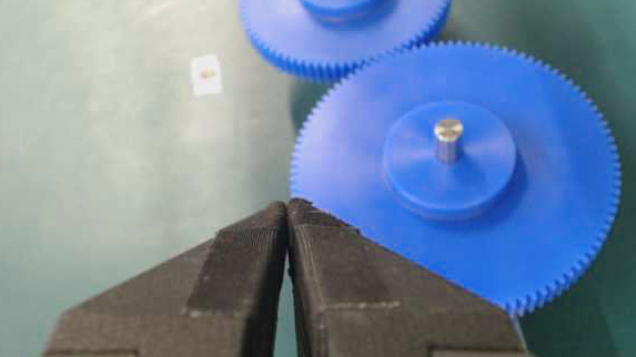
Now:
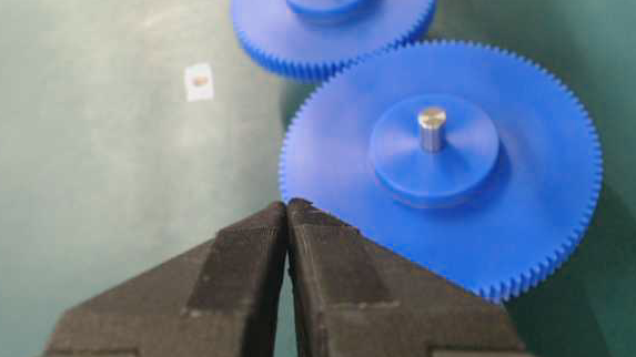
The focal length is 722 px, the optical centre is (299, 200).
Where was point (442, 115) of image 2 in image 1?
[459, 127]
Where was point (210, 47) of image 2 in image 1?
[217, 38]
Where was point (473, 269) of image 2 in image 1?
[488, 285]
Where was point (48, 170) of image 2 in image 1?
[52, 164]
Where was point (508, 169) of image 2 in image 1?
[525, 181]
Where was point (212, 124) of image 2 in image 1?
[220, 120]
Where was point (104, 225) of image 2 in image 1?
[111, 223]
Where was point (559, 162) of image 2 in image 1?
[578, 175]
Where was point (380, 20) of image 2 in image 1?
[394, 19]
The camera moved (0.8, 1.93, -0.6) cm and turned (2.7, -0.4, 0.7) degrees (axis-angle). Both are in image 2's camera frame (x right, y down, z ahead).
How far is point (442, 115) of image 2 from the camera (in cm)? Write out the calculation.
Match in image 1: (459, 127)
Lens distortion: small
With the camera's turn undone = (459, 127) rotated by (-2.7, 0.4, -0.7) degrees = (463, 159)
Disparity in y = 159 − 115 = 44 px
Pixels from centre = 159 − 200 = -41 px
Depth = (focal length × move down − pixels from centre × move ahead) / disparity = (722 × 1.93 − (-41) × (-0.6)) / 44 = (1393.46 − 24.6) / 44 = 1368.86 / 44 = 31.1 cm
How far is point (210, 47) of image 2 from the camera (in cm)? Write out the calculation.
Match in image 1: (217, 38)
Lens distortion: small
With the camera's turn undone = (217, 38) rotated by (-2.7, 0.4, -0.7) degrees = (221, 74)
Disparity in y = 74 − 47 = 27 px
Pixels from centre = 74 − 200 = -126 px
Depth = (focal length × move down − pixels from centre × move ahead) / disparity = (722 × 1.93 − (-126) × (-0.6)) / 27 = (1393.46 − 75.6) / 27 = 1317.86 / 27 = 48.8 cm
